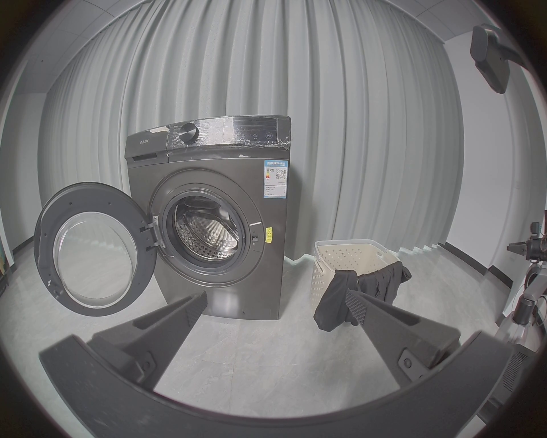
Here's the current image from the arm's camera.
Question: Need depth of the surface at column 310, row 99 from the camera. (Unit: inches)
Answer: Approx. 30.1 inches.

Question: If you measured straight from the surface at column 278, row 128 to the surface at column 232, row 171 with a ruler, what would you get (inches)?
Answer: Approx. 7.1 inches.

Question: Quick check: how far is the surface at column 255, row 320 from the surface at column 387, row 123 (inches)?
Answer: Approx. 60.9 inches.

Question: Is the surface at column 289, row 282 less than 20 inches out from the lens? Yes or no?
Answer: No.

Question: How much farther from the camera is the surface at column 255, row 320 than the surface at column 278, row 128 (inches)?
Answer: Approx. 10.7 inches.

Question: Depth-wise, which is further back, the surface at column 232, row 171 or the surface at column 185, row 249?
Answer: The surface at column 185, row 249.

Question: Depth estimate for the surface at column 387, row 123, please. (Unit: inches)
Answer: Approx. 31.8 inches.

